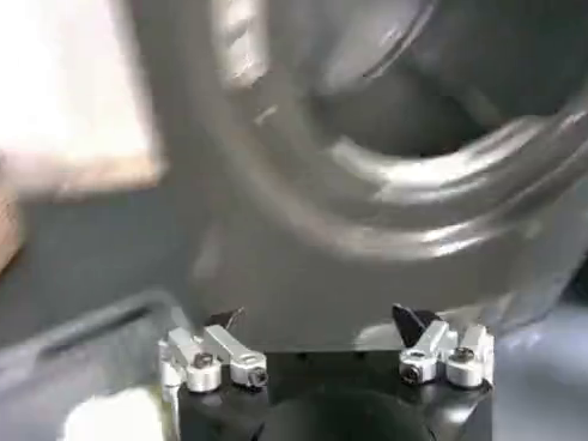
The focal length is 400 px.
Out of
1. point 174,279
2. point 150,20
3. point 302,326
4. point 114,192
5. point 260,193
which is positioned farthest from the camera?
point 114,192

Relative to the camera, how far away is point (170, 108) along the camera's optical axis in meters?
0.38

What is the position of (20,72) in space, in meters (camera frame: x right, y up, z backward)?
(-0.696, 0.377, -1.029)

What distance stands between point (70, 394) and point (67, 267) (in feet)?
1.75

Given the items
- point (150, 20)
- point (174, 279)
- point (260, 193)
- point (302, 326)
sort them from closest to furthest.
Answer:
point (150, 20) → point (260, 193) → point (302, 326) → point (174, 279)

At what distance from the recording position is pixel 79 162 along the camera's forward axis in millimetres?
1173

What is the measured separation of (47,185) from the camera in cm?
118.6

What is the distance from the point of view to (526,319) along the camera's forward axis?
0.73 m

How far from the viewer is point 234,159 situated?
16.30 inches

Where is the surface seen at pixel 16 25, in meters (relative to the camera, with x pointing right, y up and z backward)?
(-0.668, 0.468, -0.973)

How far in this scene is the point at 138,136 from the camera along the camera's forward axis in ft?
3.85

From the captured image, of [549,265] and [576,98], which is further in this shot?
[549,265]

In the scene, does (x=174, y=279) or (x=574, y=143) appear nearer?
(x=574, y=143)

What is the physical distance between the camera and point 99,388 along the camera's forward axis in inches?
22.03

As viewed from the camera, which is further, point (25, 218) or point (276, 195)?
point (25, 218)

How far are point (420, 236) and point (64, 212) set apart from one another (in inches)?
42.72

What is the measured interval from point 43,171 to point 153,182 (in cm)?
30.4

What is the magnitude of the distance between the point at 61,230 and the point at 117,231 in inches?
6.50

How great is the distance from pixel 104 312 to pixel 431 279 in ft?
1.52

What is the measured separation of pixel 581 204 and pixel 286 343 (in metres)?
0.51

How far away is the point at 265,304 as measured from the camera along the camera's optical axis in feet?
1.75

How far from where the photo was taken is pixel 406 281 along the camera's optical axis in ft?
1.87

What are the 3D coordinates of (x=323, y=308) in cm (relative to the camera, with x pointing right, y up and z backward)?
(4.3, -12.5, -56.0)
